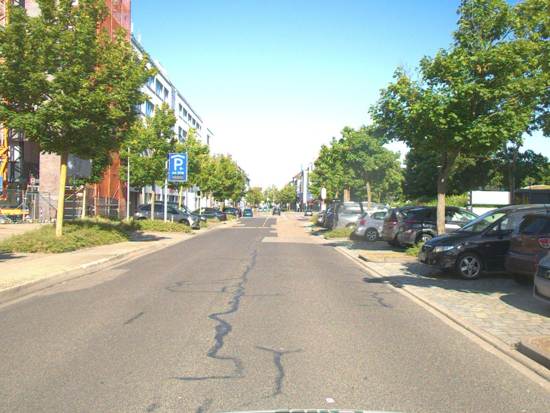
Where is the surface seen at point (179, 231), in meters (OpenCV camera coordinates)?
(-5.37, 1.31, 31.48)

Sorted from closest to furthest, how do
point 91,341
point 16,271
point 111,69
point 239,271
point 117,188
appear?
point 91,341
point 16,271
point 239,271
point 111,69
point 117,188

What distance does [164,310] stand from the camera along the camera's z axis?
8.10 meters

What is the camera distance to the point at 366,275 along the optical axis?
43.3ft

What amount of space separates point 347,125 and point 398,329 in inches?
1319

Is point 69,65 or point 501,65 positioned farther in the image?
point 69,65

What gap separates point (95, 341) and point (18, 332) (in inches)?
46.4

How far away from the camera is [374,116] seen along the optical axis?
17408 mm

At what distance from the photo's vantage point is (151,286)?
34.7 feet

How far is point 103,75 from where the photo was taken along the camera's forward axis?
55.6 ft

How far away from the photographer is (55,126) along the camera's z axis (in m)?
16.1

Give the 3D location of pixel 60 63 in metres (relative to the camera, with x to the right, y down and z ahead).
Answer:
(-6.21, -3.95, 16.23)

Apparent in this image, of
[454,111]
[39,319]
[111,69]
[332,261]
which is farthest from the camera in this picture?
[111,69]

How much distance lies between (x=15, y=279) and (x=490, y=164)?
49697 mm

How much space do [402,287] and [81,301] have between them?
6.14 m

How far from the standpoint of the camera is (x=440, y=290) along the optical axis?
10587mm

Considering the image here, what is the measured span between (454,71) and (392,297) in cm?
755

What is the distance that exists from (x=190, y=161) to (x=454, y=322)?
3298cm

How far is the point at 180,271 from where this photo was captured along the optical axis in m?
13.3

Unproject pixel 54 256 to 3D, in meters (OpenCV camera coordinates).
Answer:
(-5.93, 1.30, 15.15)

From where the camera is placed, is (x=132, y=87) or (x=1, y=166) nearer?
(x=132, y=87)

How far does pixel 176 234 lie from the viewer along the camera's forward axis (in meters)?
30.4

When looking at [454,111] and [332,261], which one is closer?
[454,111]
